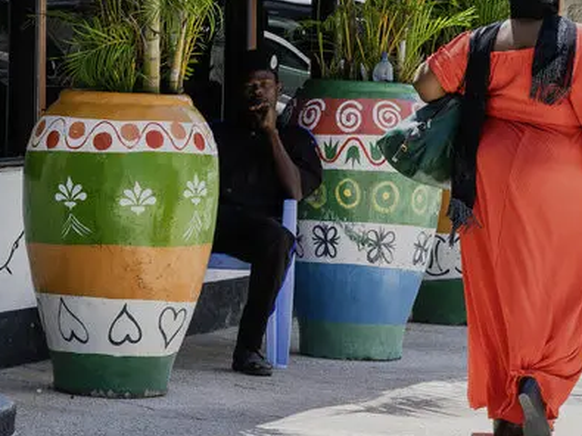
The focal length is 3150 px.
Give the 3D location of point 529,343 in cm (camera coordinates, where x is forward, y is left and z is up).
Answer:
(965, -73, -39)

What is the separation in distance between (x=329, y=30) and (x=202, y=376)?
6.61 ft

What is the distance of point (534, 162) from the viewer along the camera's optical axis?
9679mm

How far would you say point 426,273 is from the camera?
14.5 meters

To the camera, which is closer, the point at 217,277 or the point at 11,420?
the point at 11,420

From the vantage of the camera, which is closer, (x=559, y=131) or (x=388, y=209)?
(x=559, y=131)

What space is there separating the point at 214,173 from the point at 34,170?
2.14ft

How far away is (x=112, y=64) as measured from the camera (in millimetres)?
10731

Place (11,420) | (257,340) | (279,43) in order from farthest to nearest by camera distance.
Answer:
(279,43) → (257,340) → (11,420)

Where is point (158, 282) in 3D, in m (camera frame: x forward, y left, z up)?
(10.53, 0.44, -0.21)

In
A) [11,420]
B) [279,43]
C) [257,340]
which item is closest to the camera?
[11,420]

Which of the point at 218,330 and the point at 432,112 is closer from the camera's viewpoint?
the point at 432,112

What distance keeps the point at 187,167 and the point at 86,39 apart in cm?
72

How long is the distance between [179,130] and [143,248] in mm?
423

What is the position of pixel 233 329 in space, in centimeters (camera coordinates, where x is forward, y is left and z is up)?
(1380, 25, -49)

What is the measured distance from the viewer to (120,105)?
10518 millimetres

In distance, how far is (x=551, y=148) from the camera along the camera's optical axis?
971 cm

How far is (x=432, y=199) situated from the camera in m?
12.6

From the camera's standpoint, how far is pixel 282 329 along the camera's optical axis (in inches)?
477

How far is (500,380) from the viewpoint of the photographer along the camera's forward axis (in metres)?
9.85

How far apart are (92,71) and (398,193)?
1981 millimetres

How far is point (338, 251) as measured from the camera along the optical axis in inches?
489

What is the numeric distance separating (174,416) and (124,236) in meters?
0.61
